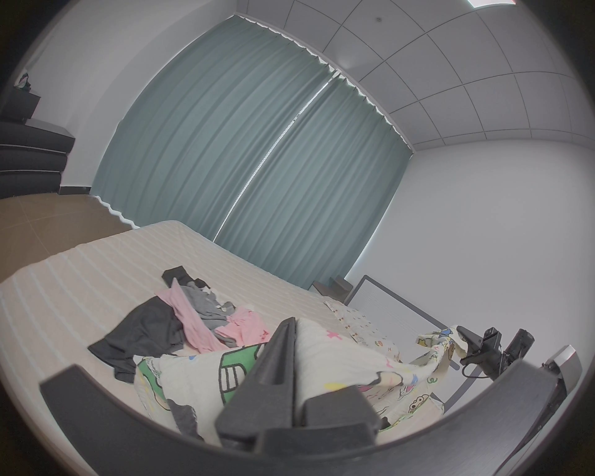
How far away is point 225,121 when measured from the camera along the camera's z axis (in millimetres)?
1289

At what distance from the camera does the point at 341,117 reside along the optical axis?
62.72 inches

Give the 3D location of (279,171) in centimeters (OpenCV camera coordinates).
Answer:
(-17.6, -67.0, 155.4)

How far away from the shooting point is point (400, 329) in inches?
42.80

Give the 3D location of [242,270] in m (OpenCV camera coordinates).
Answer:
(-0.399, 0.241, 1.135)

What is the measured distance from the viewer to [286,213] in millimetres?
1672

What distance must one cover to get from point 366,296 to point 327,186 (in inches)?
50.77

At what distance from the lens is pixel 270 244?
169.1 cm

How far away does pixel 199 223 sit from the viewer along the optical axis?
56.41 inches

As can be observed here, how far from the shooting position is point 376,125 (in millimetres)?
1741

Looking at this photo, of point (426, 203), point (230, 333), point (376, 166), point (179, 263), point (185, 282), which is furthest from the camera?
point (376, 166)

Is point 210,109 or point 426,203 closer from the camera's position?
point 210,109

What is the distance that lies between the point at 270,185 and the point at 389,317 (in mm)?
1705

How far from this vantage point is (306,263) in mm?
1871

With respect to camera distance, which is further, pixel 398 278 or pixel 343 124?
pixel 343 124

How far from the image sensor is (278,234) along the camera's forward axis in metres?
1.70

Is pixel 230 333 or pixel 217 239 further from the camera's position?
pixel 217 239

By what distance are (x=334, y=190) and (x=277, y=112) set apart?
1054 mm

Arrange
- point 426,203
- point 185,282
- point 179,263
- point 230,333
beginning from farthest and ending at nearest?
point 426,203, point 179,263, point 185,282, point 230,333

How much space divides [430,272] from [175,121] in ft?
9.22

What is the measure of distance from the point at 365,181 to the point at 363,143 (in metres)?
0.49

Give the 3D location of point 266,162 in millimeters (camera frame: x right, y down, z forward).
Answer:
(-293, -749, 1499)

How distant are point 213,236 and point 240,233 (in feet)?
0.93
